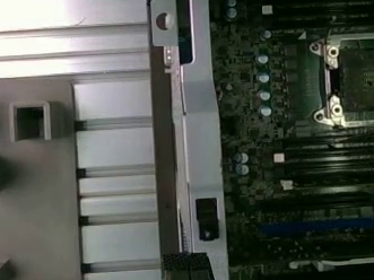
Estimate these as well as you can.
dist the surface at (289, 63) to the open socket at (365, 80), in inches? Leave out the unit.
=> 2.5
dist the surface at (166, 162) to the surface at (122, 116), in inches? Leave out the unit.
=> 2.1
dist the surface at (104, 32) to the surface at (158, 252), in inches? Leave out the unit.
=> 7.5
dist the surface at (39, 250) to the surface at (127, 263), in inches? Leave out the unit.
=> 2.9
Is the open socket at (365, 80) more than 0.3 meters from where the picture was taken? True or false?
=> True.
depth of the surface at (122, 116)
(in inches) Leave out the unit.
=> 14.7
